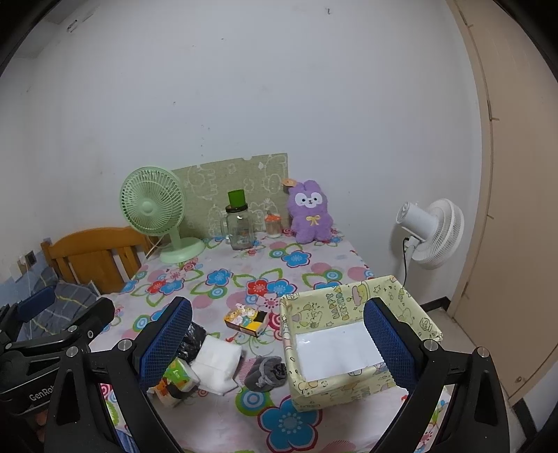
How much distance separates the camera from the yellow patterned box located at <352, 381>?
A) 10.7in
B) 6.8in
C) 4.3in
B
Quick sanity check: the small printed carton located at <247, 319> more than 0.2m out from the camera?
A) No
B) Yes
B
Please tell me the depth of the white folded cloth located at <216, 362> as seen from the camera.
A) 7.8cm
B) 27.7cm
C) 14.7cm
B
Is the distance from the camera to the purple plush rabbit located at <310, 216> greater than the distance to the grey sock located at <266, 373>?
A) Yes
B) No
A
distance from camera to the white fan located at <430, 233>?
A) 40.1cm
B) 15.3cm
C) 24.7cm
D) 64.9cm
D
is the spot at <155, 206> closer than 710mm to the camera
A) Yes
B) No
A
